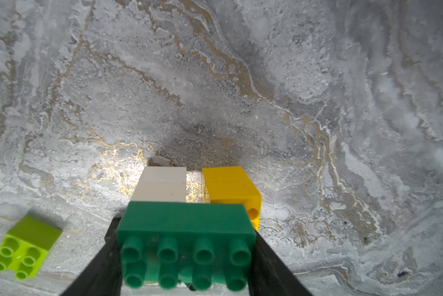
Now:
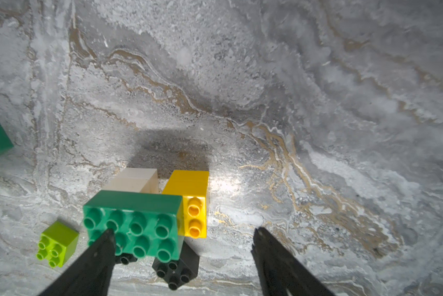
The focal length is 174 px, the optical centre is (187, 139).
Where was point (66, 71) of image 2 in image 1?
[89, 0]
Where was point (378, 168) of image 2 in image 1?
[388, 173]
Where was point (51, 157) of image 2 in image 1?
[35, 124]
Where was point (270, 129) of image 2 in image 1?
[321, 127]
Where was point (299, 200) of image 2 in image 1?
[324, 197]
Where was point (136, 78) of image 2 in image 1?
[194, 40]
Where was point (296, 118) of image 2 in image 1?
[345, 120]
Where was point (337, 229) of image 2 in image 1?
[345, 223]
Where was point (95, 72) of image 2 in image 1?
[138, 16]
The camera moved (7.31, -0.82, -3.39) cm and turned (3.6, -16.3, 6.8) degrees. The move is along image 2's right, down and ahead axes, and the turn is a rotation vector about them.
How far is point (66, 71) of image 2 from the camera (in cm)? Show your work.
Match in image 1: (89, 0)
Lens distortion: small, but non-square pixels can throw off triangulation
Depth ≈ 15.6 cm
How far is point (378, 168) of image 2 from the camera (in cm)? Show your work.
Match in image 1: (388, 173)
Lens distortion: small
Corrected for the turn = (388, 173) rotated by (-3.6, 16.3, -6.8) degrees = (579, 165)
Disparity in x = 579 - 378 = 201 px
Pixels from centre = 579 - 187 = 392 px
Depth = (focal length × move right - pixels from centre × move ahead) / disparity = (174 × 7.31 - 392 × (-3.39)) / 201 = (1271.94 - (-1328.88)) / 201 = 2600.82 / 201 = 12.9 cm
